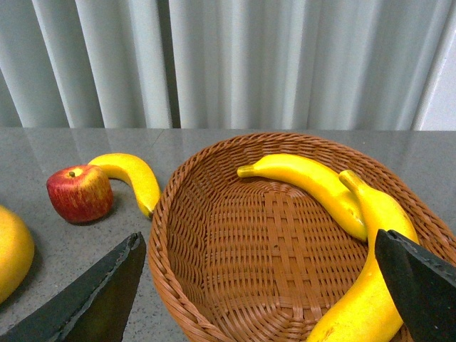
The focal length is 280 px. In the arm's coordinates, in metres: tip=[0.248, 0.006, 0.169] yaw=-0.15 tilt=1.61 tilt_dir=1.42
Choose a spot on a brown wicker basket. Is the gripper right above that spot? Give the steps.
Brown wicker basket: pixel (251, 260)
Going straight down, the gripper lands: below the picture
Gap right in the picture ≈ 0.010 m
Gap up in the picture ≈ 0.131 m
Picture right, in the arm's axes = (cos(yaw), sin(yaw)) = (cos(-0.15), sin(-0.15)) = (0.989, -0.149)
Picture up, in the arm's axes = (-sin(yaw), cos(yaw)) = (0.149, 0.989)
Move = gap right × picture right + gap up × picture up = 0.010 × (0.989, -0.149) + 0.131 × (0.149, 0.989) = (0.029, 0.128) m
New position = tip + move = (0.248, 0.006) + (0.029, 0.128) = (0.277, 0.134) m
Distance to move = √(0.029² + 0.128²) = 0.131 m
Lined up (within 0.02 m)? 0.131 ≥ 0.02, so no
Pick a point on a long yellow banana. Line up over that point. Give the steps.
Long yellow banana: pixel (365, 316)
Going straight down, the gripper lands: below the picture
Gap right in the picture ≈ 0.077 m
Gap up in the picture ≈ 0.040 m
Picture right, in the arm's axes = (cos(yaw), sin(yaw)) = (cos(-0.15), sin(-0.15)) = (0.989, -0.149)
Picture up, in the arm's axes = (-sin(yaw), cos(yaw)) = (0.149, 0.989)
Move = gap right × picture right + gap up × picture up = 0.077 × (0.989, -0.149) + 0.040 × (0.149, 0.989) = (0.082, 0.028) m
New position = tip + move = (0.248, 0.006) + (0.082, 0.028) = (0.330, 0.034) m
Distance to move = √(0.082² + 0.028²) = 0.087 m
Lined up to begin with (within 0.02 m)? 0.087 ≥ 0.02, so no
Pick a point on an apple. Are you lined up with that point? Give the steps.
Apple: pixel (80, 192)
Going straight down, the gripper lands: below the picture
Gap right in the picture ≈ -0.180 m
Gap up in the picture ≈ 0.193 m
Picture right, in the arm's axes = (cos(yaw), sin(yaw)) = (cos(-0.15), sin(-0.15)) = (0.989, -0.149)
Picture up, in the arm's axes = (-sin(yaw), cos(yaw)) = (0.149, 0.989)
Move = gap right × picture right + gap up × picture up = -0.180 × (0.989, -0.149) + 0.193 × (0.149, 0.989) = (-0.149, 0.218) m
New position = tip + move = (0.248, 0.006) + (-0.149, 0.218) = (0.099, 0.224) m
Distance to move = √((-0.149)² + 0.218²) = 0.264 m
Lined up (within 0.02 m)? 0.264 ≥ 0.02, so no
